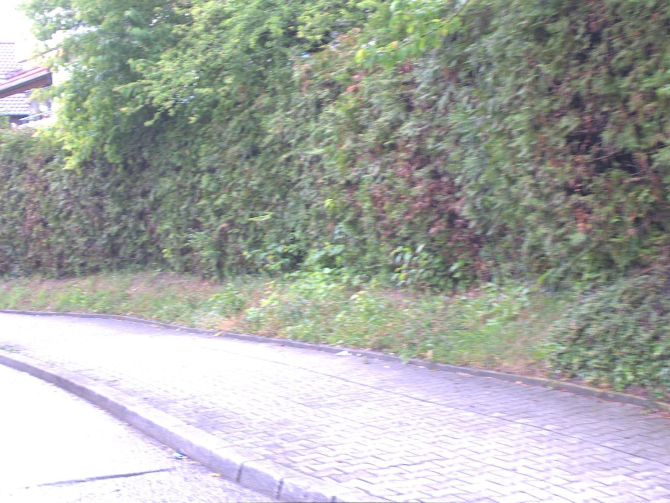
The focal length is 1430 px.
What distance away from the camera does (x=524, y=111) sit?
10.5 m

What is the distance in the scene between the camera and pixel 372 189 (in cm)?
1415

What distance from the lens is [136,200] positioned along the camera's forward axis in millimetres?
21430

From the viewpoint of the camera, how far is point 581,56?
967 centimetres

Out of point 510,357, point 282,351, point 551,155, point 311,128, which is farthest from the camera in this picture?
point 311,128

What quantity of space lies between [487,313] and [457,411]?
7.90 ft

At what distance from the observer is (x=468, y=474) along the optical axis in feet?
24.8

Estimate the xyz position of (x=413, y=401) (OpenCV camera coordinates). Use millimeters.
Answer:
(551, 1050, 10097)

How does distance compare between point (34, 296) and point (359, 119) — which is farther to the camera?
point (34, 296)

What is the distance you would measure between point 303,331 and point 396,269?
4.73ft

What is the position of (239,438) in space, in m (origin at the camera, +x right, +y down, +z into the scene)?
(-0.60, 1.16, 8.99)

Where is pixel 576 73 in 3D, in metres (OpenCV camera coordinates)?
(1.63, -1.19, 9.70)

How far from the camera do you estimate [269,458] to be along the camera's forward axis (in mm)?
8169

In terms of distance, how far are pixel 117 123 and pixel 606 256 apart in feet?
41.8

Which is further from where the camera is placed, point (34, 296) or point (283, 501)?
point (34, 296)

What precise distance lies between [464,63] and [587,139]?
2.72 m

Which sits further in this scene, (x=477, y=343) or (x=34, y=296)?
(x=34, y=296)

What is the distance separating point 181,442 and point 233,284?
9.92 meters

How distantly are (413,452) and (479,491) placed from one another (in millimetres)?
1015

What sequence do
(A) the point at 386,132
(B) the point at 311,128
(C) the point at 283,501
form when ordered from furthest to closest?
1. (B) the point at 311,128
2. (A) the point at 386,132
3. (C) the point at 283,501

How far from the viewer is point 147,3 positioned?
19823mm

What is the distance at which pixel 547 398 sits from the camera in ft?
31.8

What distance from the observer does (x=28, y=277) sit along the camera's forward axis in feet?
87.0
